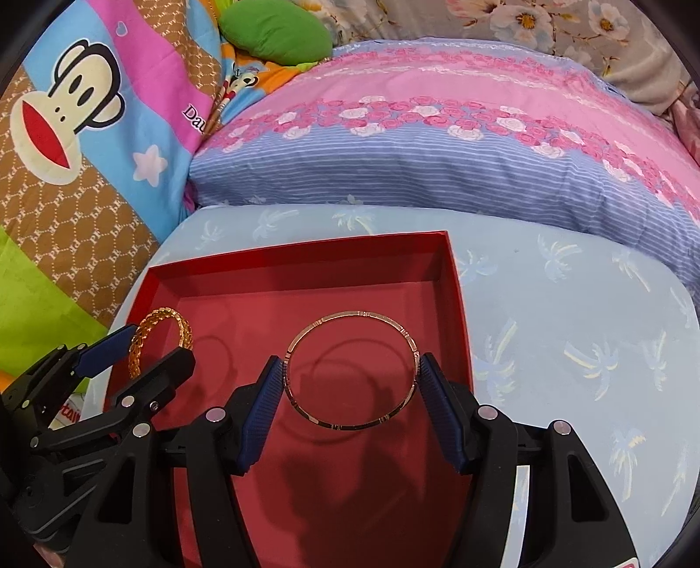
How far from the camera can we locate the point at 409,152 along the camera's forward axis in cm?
23.0

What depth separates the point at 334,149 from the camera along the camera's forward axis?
255 millimetres

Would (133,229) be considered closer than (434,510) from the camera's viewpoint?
No

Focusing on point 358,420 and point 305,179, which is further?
point 305,179

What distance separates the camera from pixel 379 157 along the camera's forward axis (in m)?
0.242

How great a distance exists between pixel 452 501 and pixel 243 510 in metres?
0.127

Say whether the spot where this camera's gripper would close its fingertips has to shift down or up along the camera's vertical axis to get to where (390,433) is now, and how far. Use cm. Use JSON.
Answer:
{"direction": "down", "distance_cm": 4.2}

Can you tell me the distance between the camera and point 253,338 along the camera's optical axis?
0.188 m

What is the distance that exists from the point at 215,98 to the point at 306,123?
0.258 metres

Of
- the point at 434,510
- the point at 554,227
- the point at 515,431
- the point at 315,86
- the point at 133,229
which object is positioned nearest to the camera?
the point at 515,431

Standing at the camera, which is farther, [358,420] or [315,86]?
[315,86]

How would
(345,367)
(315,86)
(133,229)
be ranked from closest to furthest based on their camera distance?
(345,367)
(133,229)
(315,86)

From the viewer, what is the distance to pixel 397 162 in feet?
0.780

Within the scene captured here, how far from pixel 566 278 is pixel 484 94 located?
1.036 feet

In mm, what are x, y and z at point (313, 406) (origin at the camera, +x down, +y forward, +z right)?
(68, 154, -23)

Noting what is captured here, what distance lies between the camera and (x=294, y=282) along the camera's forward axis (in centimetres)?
19.2

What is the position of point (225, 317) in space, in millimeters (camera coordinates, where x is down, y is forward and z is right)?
(19, 203, -102)

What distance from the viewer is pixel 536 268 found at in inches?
6.63

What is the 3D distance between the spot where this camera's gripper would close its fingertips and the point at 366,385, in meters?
0.032

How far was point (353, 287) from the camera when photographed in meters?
0.191

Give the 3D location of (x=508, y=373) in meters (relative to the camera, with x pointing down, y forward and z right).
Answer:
(0.048, 0.138, 0.094)

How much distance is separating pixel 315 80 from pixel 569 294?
1.895 ft

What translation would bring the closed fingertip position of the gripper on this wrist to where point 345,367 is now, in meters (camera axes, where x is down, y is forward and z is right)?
(0.009, 0.034, -0.005)

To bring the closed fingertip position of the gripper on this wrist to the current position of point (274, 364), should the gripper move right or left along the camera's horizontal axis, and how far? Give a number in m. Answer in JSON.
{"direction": "left", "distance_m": 0.033}

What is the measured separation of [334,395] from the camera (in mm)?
155

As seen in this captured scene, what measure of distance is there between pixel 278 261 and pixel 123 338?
0.121 meters

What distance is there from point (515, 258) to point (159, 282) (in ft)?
0.969
